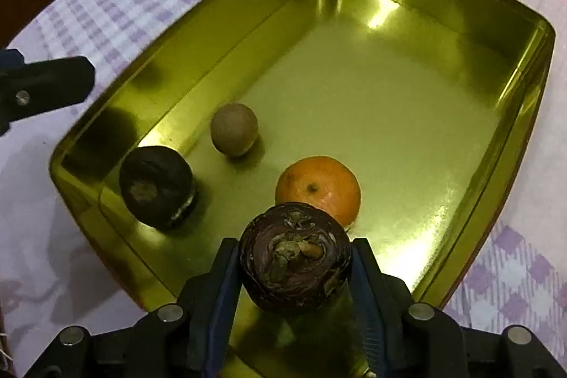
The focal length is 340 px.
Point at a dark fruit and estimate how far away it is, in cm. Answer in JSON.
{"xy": [294, 255], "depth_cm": 10.3}
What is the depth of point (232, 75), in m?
0.204
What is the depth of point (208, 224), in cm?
16.6
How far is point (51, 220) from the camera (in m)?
0.176
